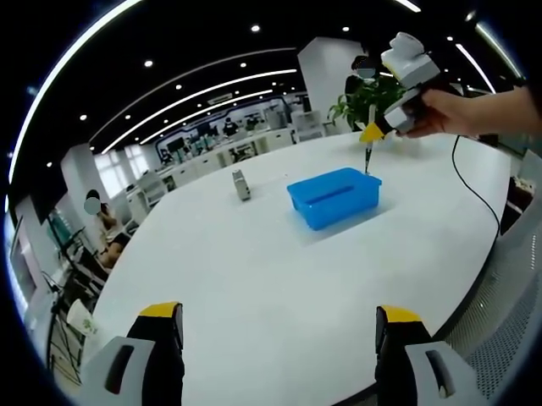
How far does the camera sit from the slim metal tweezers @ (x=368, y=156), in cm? That's 26.5 cm.
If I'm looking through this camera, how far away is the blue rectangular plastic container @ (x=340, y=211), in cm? 30.7 cm, roughly.
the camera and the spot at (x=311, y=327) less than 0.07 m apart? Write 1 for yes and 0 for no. 0
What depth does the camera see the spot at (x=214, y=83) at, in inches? Roughly 132.7 in from the viewpoint.
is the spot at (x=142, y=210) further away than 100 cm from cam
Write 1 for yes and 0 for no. 1
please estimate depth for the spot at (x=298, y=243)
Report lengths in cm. Roughly 30.0 cm from the viewpoint.
